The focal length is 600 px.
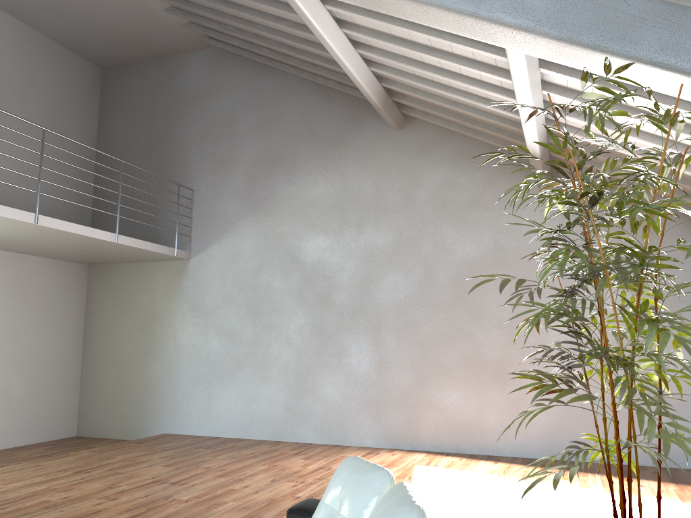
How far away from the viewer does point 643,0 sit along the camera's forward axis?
2762mm

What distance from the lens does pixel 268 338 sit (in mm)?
8196

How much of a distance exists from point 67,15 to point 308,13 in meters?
4.94

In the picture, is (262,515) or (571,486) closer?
(262,515)

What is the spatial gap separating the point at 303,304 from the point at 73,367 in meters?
3.85

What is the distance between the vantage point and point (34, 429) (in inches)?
330

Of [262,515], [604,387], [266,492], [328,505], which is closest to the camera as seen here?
[328,505]

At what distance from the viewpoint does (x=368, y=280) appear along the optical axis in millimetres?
7801

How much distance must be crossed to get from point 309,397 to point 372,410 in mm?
876

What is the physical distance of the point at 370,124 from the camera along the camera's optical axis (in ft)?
26.6

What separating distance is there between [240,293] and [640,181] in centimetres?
668

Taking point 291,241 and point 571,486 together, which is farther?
point 291,241

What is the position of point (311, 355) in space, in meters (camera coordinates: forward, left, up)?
(7.94, 0.45, -1.28)

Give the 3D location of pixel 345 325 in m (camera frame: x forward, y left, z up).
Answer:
(7.83, 0.00, -0.87)

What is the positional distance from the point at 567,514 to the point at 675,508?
3.12ft

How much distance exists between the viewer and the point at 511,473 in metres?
5.98

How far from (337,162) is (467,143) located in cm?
177

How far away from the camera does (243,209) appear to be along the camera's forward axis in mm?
8619

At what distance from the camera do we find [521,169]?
9.03 ft

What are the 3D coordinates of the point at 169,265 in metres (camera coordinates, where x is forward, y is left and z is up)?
(8.94, 2.64, -0.10)

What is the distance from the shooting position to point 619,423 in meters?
6.56

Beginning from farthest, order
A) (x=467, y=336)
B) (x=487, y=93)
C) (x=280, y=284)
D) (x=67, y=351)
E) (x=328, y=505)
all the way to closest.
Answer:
(x=67, y=351) > (x=280, y=284) > (x=467, y=336) > (x=487, y=93) > (x=328, y=505)
